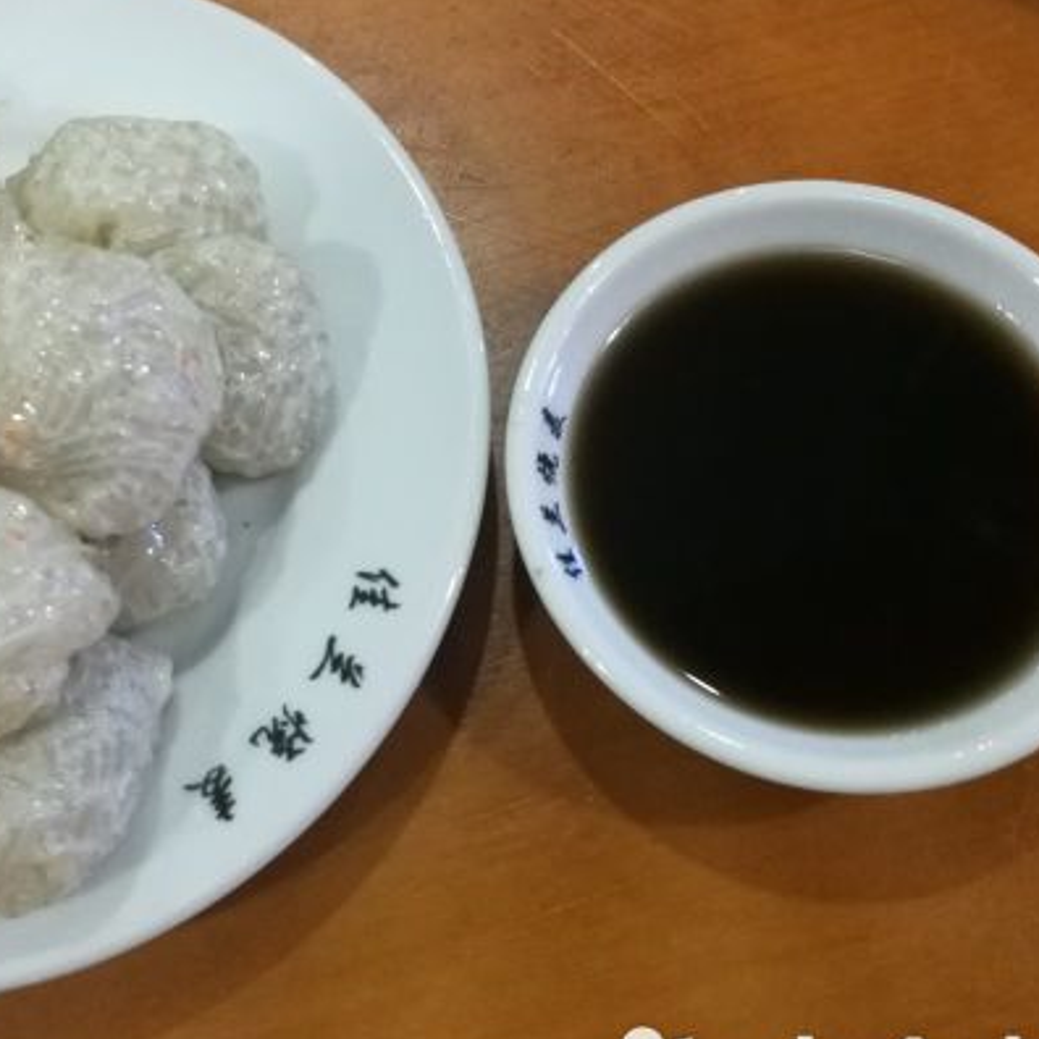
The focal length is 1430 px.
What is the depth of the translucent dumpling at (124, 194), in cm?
28.2
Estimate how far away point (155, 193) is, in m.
0.265
